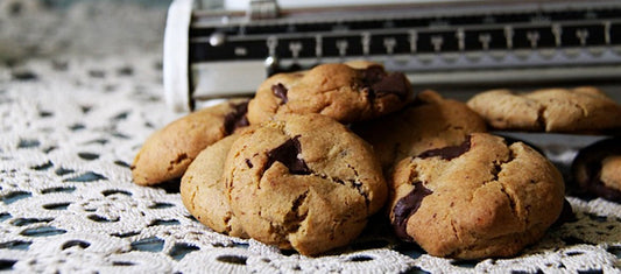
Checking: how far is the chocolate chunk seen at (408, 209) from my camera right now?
41.9 cm
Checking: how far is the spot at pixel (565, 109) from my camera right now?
47.0 cm
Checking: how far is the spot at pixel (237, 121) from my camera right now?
49.2 cm
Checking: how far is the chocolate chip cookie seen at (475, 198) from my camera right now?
40.7 cm
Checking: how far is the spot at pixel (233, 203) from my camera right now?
41.5 cm
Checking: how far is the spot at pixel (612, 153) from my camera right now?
49.0 cm
